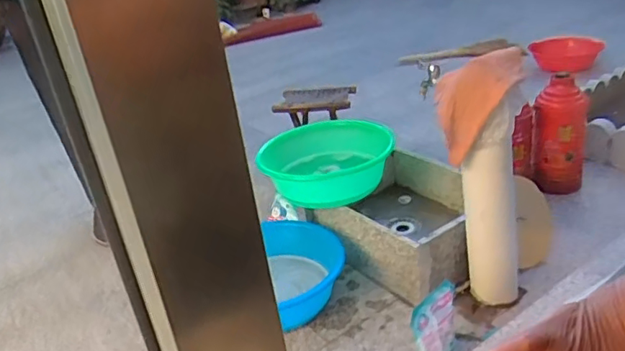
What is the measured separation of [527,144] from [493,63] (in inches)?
25.21

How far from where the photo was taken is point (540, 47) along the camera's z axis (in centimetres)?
270.0

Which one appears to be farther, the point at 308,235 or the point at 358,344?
the point at 308,235

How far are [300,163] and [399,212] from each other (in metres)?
0.332

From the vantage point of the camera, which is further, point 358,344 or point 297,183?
point 297,183

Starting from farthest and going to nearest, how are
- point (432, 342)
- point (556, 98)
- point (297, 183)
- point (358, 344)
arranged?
1. point (556, 98)
2. point (297, 183)
3. point (358, 344)
4. point (432, 342)

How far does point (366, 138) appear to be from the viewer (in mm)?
1629

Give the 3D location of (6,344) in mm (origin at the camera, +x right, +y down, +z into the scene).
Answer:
(-773, 428, 1392)

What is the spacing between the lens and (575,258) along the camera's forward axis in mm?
1410

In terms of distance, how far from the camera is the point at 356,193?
1443mm

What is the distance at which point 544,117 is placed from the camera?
1600mm

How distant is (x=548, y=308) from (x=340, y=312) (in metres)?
0.473

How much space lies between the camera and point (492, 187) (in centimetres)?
126.2

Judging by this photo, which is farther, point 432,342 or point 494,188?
point 494,188

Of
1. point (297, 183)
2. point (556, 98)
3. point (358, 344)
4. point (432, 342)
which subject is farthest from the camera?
point (556, 98)

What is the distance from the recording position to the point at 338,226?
1.510 metres

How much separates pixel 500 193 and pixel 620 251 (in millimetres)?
299

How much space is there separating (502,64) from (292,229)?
739 mm

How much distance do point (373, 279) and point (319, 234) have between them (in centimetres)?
19.2

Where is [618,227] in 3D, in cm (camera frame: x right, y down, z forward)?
(81.9, 14.0, 147.9)

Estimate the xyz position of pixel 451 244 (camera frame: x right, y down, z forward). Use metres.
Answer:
(0.337, 0.166, 1.333)

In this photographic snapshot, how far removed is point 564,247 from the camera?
1.459 m

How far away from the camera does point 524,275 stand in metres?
1.389
